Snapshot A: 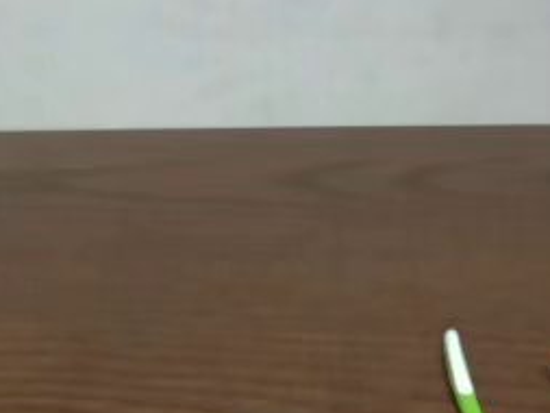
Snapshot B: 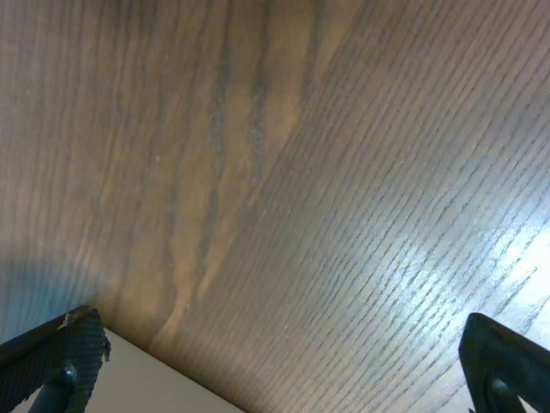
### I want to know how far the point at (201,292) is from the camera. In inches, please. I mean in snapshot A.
16.4

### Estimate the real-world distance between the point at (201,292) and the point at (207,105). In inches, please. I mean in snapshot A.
9.6

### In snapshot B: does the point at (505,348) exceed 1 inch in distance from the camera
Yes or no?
yes

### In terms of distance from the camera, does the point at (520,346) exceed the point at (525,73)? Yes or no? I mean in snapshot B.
no

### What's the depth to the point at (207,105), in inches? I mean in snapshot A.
24.3

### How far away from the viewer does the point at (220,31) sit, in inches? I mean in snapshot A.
23.0

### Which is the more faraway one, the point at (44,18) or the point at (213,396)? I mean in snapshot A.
point at (44,18)

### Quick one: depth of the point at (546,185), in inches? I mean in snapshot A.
20.1

